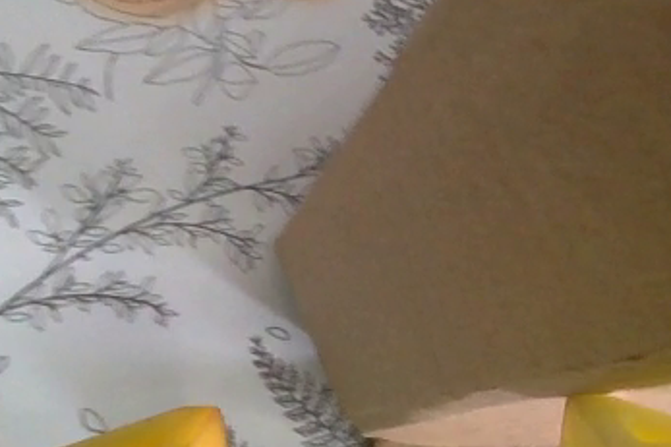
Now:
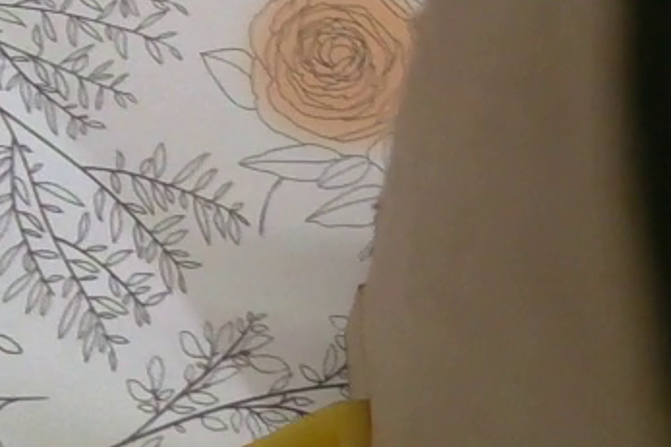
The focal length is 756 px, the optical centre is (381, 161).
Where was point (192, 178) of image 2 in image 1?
[38, 66]
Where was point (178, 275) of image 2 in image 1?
[49, 144]
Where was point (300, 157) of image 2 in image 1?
[126, 35]
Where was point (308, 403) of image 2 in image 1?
[183, 216]
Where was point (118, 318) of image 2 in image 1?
[7, 186]
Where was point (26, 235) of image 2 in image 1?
out of view
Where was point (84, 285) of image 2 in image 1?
out of view
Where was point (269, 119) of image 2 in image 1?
[92, 8]
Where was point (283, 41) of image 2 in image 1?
out of view
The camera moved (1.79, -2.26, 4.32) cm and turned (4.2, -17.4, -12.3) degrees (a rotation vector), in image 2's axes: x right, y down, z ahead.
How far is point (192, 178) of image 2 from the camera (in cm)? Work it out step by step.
In image 1: (38, 66)
Lens distortion: small
Without the rotation = (38, 66) rotated by (-4.2, 17.4, 12.3) degrees = (308, 86)
Parallax in x = 308 - 192 = 116 px
Pixels from centre = 308 - 381 = -73 px
Depth = (focal length · move right - pixels from centre · move ahead) / parallax = (756 · 1.79 - (-73) · 4.32) / 116 = (1353.24 - (-315.36)) / 116 = 1668.6 / 116 = 14.4 cm
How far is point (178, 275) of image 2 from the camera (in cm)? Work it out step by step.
In image 1: (49, 144)
Lens distortion: small
Without the rotation = (49, 144) rotated by (-4.2, 17.4, 12.3) degrees = (301, 157)
Parallax in x = 301 - 178 = 123 px
Pixels from centre = 301 - 381 = -80 px
Depth = (focal length · move right - pixels from centre · move ahead) / parallax = (756 · 1.79 - (-80) · 4.32) / 123 = (1353.24 - (-345.6)) / 123 = 1698.84 / 123 = 13.8 cm
